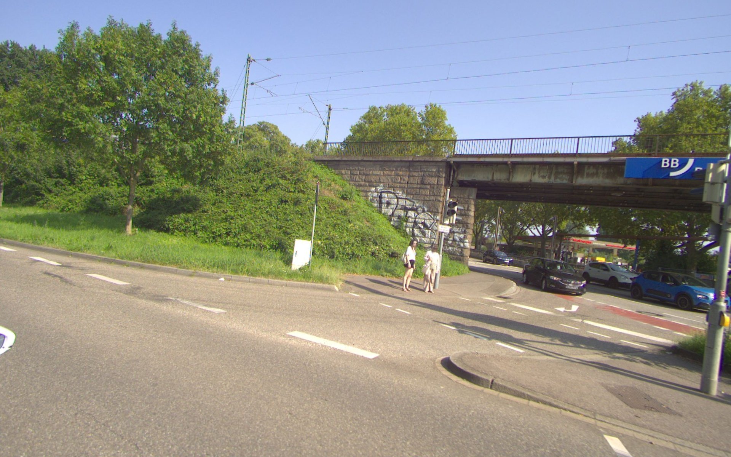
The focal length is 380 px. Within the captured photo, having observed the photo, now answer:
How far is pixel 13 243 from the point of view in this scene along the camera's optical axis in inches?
474

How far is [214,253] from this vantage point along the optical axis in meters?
13.5

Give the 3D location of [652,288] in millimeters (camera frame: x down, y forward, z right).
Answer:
(2255, 17658, 13399)

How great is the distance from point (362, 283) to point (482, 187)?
1435cm

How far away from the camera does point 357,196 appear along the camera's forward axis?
2516 cm

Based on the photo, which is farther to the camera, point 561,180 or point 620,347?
point 561,180

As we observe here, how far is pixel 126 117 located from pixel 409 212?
15.1 metres

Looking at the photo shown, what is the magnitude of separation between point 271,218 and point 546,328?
13055 millimetres

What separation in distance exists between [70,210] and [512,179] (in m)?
26.6

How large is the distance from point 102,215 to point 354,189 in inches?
584

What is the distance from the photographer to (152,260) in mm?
10696

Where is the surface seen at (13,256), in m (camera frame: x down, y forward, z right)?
(0.47, 10.17, -9.58)

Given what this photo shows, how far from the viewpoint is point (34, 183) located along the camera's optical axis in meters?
27.4

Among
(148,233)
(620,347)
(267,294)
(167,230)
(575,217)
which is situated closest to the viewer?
(620,347)

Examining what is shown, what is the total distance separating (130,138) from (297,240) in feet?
23.3

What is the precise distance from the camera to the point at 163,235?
55.7ft

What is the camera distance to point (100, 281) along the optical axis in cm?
822

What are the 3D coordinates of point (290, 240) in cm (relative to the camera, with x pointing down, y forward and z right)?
(5, 1606, -329)

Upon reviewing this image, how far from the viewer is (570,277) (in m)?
17.1

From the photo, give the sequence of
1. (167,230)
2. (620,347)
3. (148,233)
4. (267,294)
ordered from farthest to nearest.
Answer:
1. (167,230)
2. (148,233)
3. (267,294)
4. (620,347)

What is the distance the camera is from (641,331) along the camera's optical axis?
31.1 feet

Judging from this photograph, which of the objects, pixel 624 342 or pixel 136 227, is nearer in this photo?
pixel 624 342

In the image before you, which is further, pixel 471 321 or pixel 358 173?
pixel 358 173
